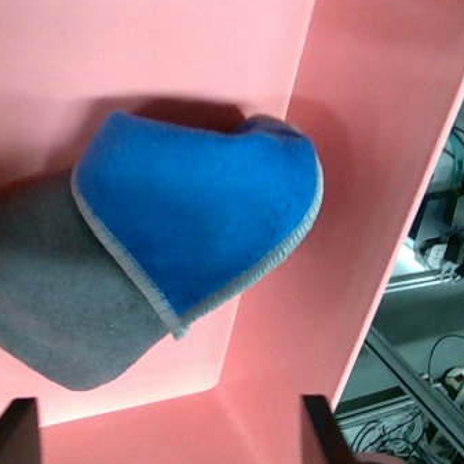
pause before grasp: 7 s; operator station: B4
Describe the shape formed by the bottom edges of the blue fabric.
They meet at a point, forming a V shape.
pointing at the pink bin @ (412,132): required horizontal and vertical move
Right by 99 millimetres, up by 88 millimetres
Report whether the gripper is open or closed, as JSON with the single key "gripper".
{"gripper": "open"}
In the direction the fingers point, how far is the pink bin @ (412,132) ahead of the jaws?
Approximately 72 millimetres
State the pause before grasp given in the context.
7 s
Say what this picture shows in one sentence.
Blue and grey fabric with pale stitched edging lies inside a pink bin, with gripper fingers at the bottom of the view and cables and metal framing visible to the right.
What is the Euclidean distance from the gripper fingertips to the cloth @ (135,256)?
Approximately 77 millimetres
